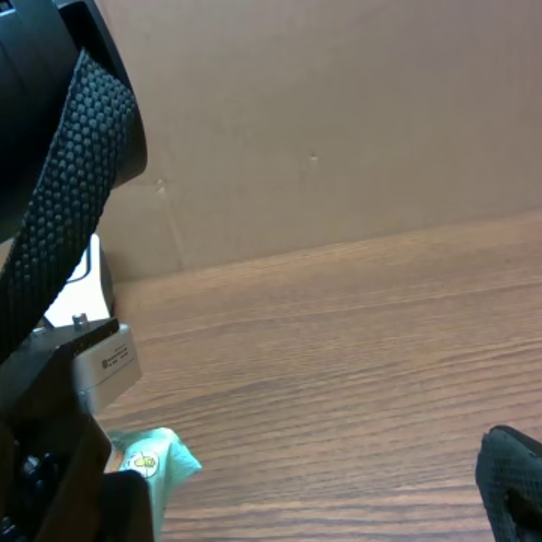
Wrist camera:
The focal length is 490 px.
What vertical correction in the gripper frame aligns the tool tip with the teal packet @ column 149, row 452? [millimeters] Move 71 mm down.
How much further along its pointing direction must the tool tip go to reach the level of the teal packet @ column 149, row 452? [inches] Approximately 2.7 in.
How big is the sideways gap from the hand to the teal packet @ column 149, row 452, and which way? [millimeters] Approximately 38 mm left.
